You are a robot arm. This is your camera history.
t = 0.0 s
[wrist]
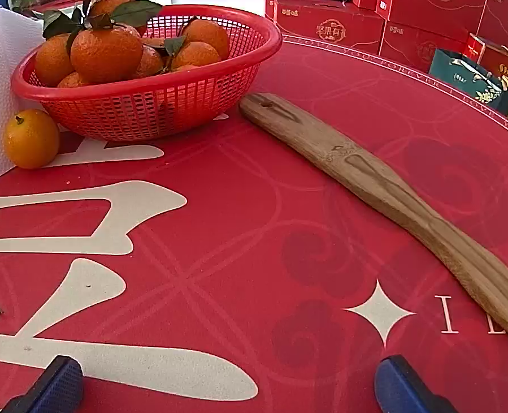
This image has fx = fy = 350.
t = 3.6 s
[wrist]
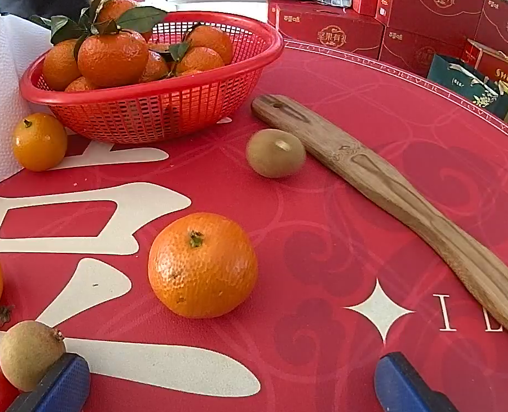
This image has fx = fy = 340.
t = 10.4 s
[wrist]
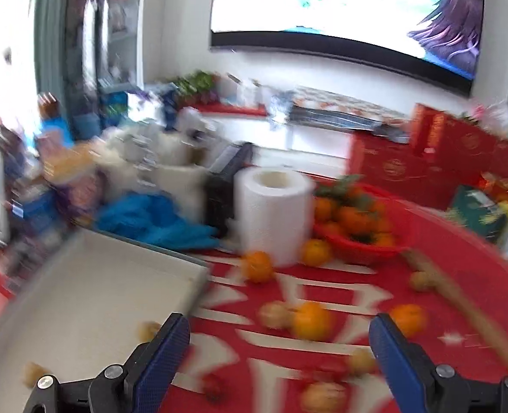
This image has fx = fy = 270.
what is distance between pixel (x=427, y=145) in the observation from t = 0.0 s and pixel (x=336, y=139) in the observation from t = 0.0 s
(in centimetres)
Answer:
7.6 cm
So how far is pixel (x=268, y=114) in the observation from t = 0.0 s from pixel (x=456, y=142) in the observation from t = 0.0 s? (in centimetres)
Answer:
14.3 cm
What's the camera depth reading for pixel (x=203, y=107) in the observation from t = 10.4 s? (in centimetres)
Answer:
177.2 cm
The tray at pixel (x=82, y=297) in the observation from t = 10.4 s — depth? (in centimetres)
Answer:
25.3 cm
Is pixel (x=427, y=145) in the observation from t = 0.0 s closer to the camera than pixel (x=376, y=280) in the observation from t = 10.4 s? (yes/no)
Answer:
yes
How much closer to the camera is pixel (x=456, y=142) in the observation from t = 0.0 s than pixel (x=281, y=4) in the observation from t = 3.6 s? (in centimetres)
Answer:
93.5 cm
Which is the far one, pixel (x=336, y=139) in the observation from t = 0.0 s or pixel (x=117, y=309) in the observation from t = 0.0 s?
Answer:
pixel (x=336, y=139) in the observation from t = 0.0 s
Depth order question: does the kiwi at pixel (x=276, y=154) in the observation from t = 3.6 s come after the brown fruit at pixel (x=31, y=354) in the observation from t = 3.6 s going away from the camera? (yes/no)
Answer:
yes
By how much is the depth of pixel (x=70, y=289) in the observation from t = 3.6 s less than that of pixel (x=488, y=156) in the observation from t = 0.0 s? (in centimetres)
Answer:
9.7 cm
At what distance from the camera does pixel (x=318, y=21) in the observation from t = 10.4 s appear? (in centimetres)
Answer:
140.5 cm
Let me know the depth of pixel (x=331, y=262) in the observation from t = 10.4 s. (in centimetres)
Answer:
32.1 cm
